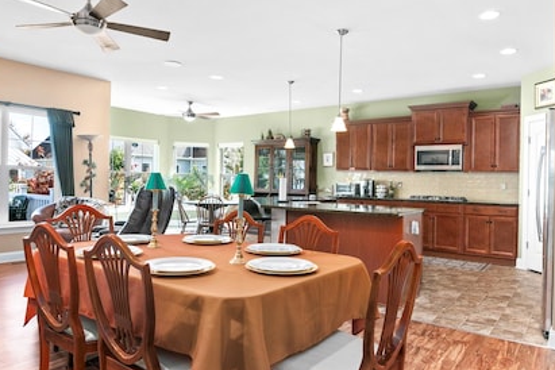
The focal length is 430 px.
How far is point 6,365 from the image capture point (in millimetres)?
2667

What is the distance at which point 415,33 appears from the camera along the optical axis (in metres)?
4.34

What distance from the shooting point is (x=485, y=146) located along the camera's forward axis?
6391mm

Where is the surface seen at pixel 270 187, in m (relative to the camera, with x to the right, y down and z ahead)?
(-0.13, 0.05, 8.86)

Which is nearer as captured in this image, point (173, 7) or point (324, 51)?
point (173, 7)

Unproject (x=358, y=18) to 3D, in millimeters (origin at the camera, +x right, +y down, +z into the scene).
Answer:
(749, -1534, 3990)

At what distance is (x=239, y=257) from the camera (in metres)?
2.17

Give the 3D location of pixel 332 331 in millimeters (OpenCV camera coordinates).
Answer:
(260, 688, 1990)

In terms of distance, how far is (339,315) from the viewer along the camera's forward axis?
6.60ft

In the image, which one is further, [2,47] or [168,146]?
[168,146]

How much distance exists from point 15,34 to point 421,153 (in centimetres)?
576

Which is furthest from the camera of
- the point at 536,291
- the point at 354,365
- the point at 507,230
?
the point at 507,230

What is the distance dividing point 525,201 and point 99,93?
6.38m

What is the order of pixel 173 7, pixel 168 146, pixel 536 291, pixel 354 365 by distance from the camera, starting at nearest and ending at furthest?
pixel 354 365 < pixel 173 7 < pixel 536 291 < pixel 168 146

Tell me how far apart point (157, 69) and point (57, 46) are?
1.28m

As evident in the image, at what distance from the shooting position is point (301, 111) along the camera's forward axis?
8.87 meters

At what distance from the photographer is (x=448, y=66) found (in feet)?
18.0

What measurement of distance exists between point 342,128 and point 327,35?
982 mm

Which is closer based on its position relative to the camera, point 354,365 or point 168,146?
point 354,365

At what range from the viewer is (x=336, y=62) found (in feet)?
17.9

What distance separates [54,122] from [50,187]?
944mm

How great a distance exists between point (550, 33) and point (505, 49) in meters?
0.54

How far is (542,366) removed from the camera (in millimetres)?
2736
